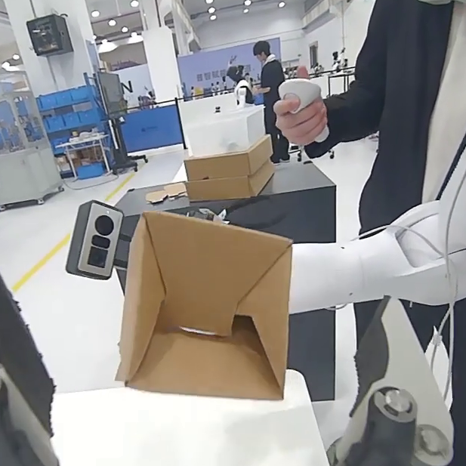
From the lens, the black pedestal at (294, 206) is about 42.0 in away.
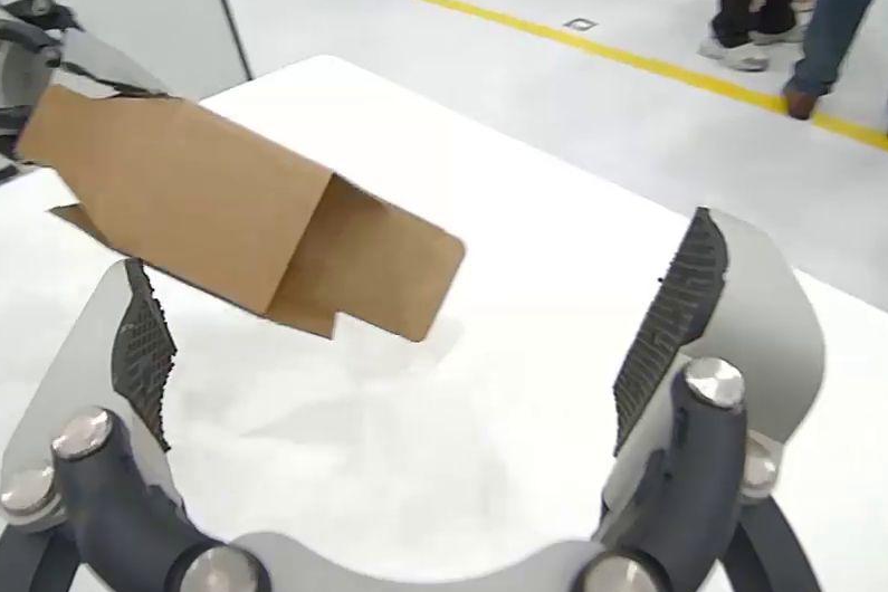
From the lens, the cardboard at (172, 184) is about 10.3 in away.
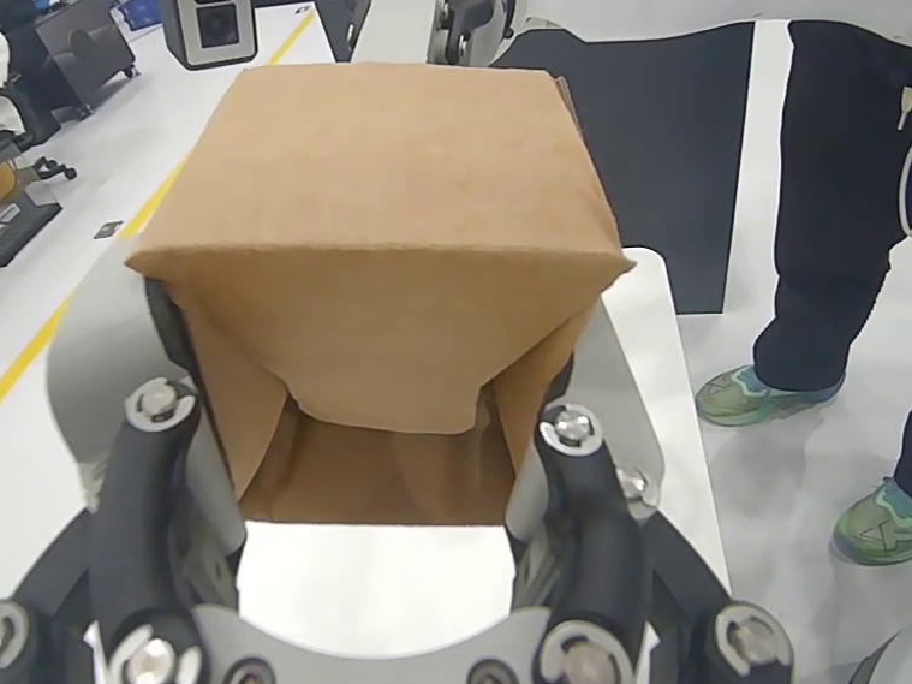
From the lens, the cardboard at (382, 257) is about 3.7 in away.
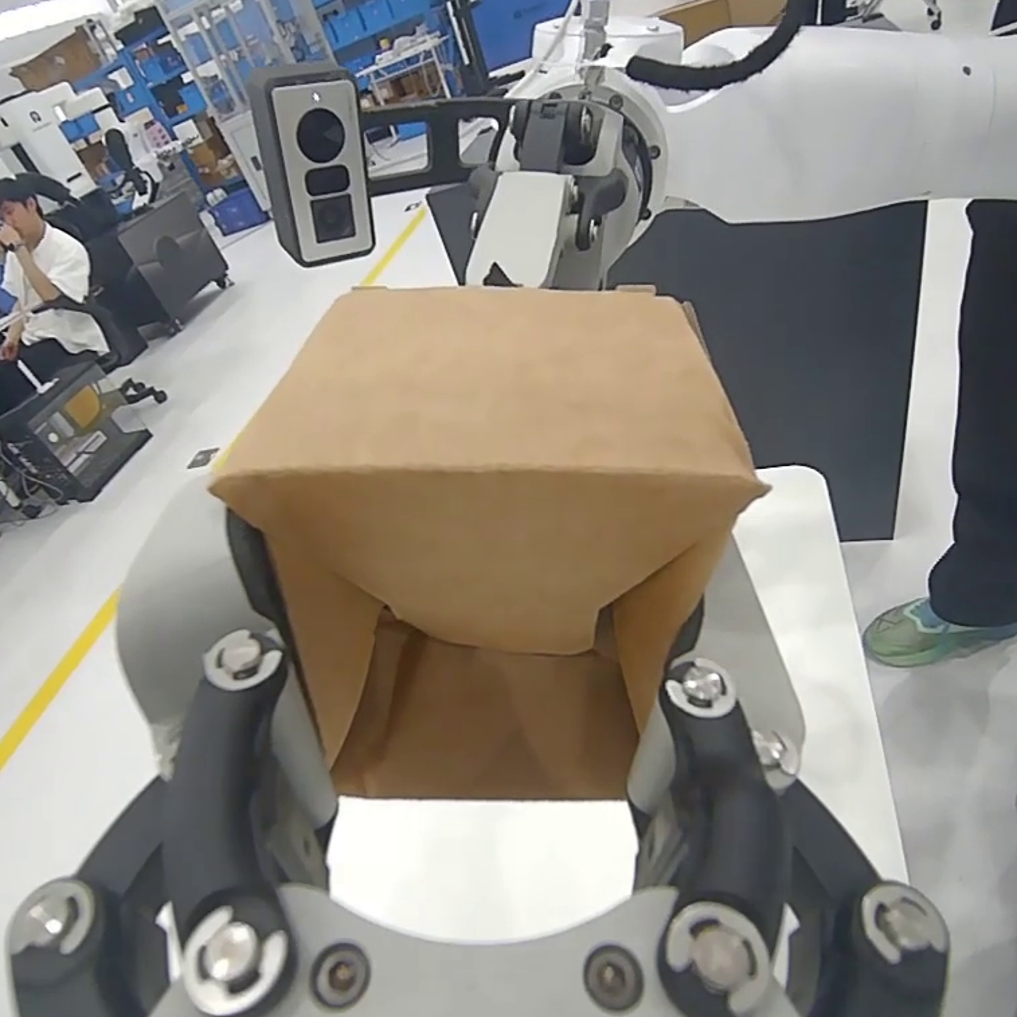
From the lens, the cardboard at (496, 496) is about 3.8 in away.
